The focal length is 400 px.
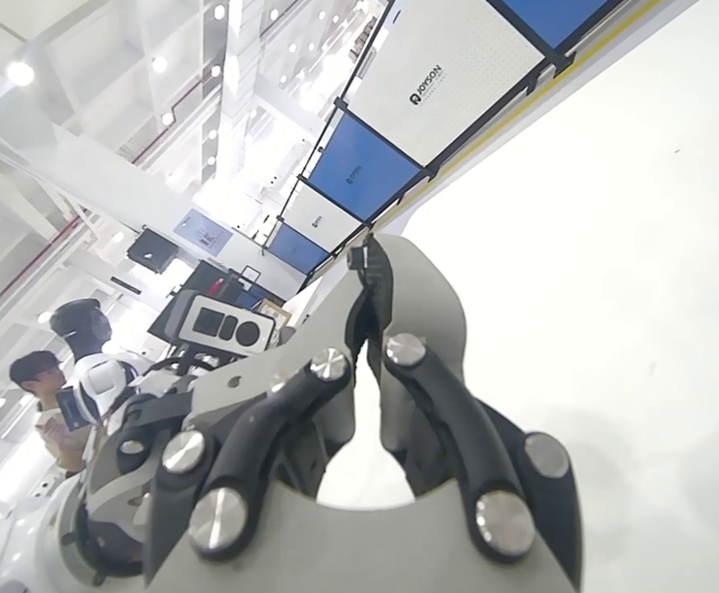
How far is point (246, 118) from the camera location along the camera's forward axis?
21.481 feet

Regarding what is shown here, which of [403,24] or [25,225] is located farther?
[25,225]

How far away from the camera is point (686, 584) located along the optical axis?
151mm

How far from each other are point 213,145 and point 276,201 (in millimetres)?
1641

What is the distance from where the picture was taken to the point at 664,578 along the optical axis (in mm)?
158

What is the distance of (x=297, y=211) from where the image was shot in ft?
15.75

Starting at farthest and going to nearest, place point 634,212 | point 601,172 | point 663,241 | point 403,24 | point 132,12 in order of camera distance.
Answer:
point 132,12 → point 403,24 → point 601,172 → point 634,212 → point 663,241

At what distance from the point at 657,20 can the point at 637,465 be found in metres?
2.17

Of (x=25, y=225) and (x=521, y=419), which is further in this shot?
(x=25, y=225)

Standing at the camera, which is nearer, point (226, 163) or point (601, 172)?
point (601, 172)

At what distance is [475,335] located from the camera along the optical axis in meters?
0.37

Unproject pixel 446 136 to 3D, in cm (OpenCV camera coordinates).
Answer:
(75.5, -135.4, 296.1)

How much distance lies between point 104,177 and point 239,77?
2856mm

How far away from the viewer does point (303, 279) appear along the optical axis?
6057 millimetres

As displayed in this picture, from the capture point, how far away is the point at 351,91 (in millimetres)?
2932

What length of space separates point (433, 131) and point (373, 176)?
922mm

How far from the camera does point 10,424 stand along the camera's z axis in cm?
621.5

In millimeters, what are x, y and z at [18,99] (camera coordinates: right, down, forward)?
(-4055, -2376, 4384)

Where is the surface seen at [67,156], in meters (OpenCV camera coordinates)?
(-4.028, -1.982, 5.147)

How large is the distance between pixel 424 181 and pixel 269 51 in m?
4.83

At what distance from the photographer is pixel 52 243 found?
612.3cm

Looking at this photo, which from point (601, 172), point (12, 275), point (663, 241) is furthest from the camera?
point (12, 275)

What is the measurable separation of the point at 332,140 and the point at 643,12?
2.50 metres
